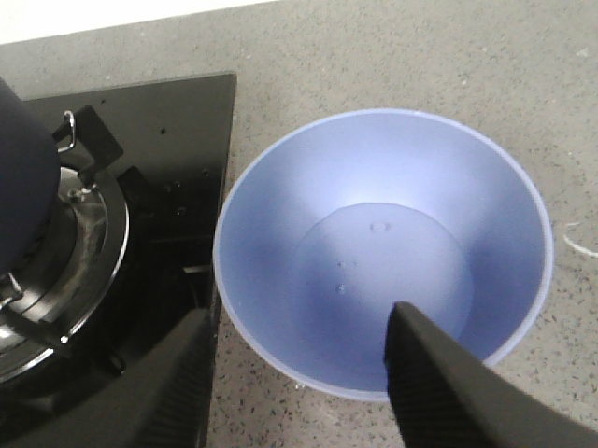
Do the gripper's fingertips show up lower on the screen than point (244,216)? Yes
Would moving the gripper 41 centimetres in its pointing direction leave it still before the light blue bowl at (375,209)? No
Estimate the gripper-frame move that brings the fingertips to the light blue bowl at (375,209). 4.7 centimetres to the right / 2.6 centimetres down / 16.8 centimetres forward
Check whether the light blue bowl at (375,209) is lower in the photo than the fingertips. No
